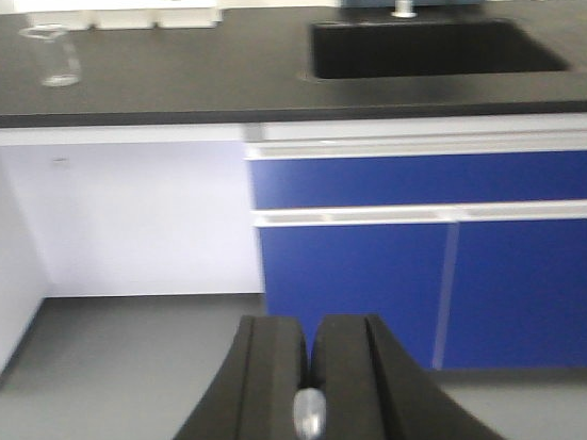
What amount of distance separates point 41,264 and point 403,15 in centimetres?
122.3

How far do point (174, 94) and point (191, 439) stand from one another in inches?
37.62

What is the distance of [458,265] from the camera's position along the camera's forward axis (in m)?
1.071

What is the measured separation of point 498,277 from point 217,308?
0.818 m

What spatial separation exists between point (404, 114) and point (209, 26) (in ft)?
2.289

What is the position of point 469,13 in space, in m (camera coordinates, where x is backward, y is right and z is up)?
(-1.359, 0.457, 0.539)

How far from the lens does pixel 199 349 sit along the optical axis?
1434 millimetres

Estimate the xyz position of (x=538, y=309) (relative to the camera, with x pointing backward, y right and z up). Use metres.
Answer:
(-1.130, 0.528, -0.193)

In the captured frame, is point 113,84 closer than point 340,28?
Yes

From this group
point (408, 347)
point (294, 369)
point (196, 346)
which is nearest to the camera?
point (294, 369)

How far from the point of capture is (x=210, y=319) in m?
1.528

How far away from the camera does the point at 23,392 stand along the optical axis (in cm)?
134.3

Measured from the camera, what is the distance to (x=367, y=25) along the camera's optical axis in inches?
51.53

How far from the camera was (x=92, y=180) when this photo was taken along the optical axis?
4.612 ft

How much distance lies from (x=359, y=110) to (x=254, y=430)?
0.842 meters

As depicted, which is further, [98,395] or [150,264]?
[150,264]

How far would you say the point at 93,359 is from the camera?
1425mm

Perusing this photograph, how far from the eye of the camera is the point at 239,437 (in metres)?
0.080

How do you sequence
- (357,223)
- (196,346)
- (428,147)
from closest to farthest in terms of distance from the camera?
(428,147) → (357,223) → (196,346)

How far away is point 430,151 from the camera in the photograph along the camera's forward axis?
0.934 metres

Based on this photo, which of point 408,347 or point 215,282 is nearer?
point 408,347

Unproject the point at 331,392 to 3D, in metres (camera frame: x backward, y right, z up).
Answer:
(-0.093, 0.007, -0.030)

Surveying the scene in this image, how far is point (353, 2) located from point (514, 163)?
73.0cm
